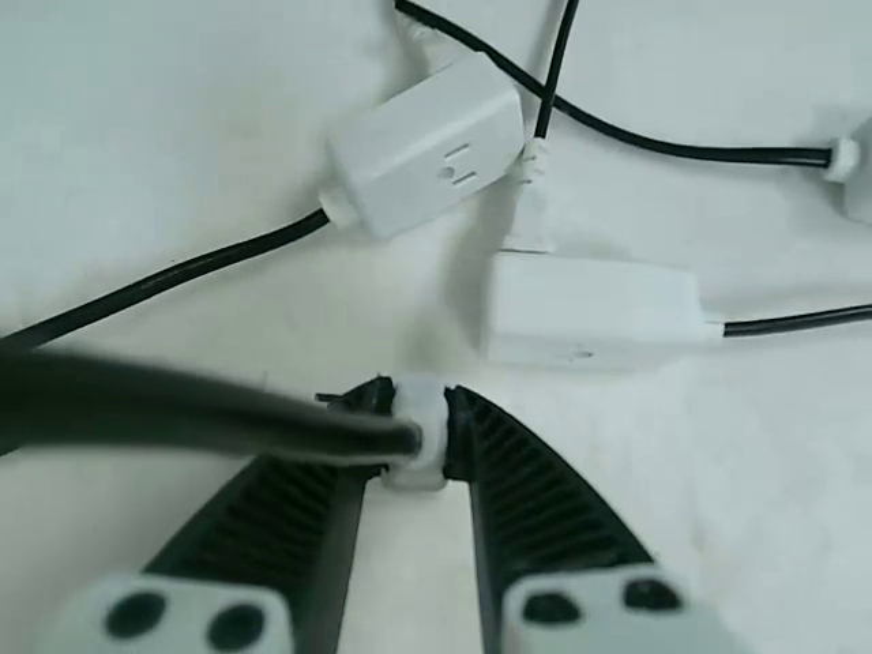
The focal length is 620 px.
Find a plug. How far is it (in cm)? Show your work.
Position in the image: (443, 139)
Endpoints: (323, 208), (518, 98)
Size in pixels = sqrt((518 - 323)**2 + (208 - 98)**2) = 224 px
True size ~ 5.6 cm
Depth = focal length * true size / size in pixels = 620 * 5.6 / 224 = 15.5 cm
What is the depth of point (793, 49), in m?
0.173
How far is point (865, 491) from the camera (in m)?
0.148
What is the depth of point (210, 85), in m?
0.189
